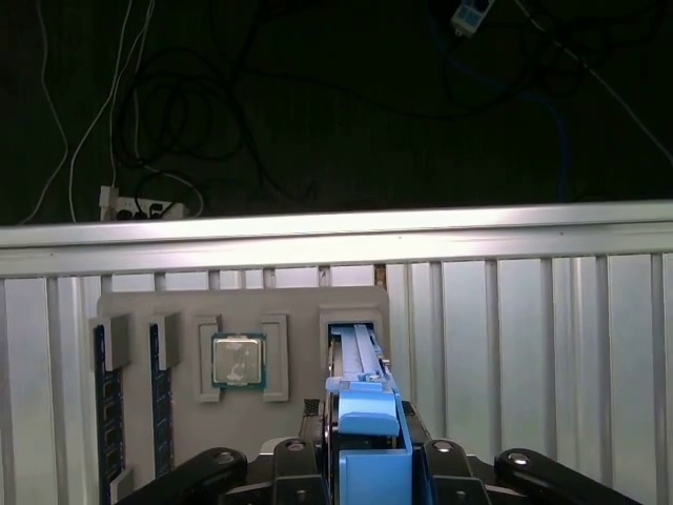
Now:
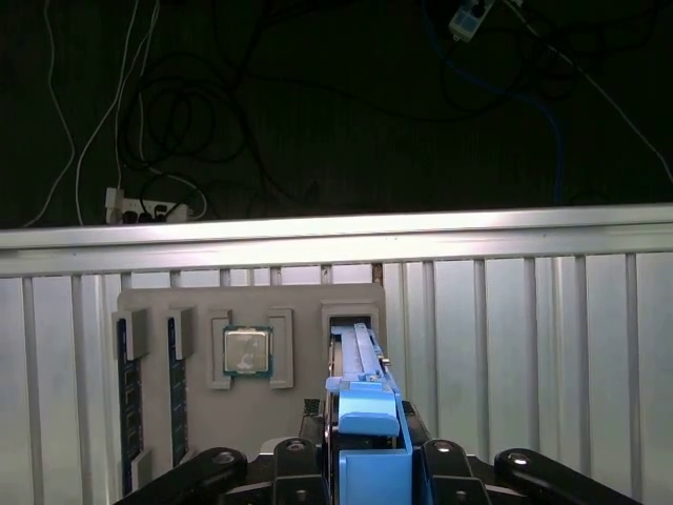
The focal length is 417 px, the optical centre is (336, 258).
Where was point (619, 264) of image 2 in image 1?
[644, 265]
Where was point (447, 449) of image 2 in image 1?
on the gripper
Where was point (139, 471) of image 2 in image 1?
[118, 493]
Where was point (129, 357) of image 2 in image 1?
[108, 367]
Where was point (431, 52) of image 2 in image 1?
[433, 47]
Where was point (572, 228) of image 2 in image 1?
[592, 226]
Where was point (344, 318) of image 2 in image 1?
[344, 324]
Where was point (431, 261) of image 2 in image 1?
[439, 262]
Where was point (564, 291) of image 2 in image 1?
[583, 295]
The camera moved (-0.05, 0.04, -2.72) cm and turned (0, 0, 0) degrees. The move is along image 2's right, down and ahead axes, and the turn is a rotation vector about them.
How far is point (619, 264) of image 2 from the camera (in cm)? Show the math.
Same point in image 1: (644, 265)
Lens distortion: small
Corrected for the turn = (644, 265) rotated by (0, 0, 0) degrees = (644, 265)
Disparity in x = 644 - 619 = 25 px
Pixels from centre = 644 - 336 = 308 px
Depth = (focal length * move right - pixels from centre * move ahead) / disparity = (417 * (-0.05) - 308 * (-2.72)) / 25 = (-20.85 - (-837.76)) / 25 = 816.91 / 25 = 32.7 cm
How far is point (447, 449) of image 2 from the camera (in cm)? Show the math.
Same point in image 1: it moves with the camera, so can't triangulate
Estimated depth: about 11.0 cm
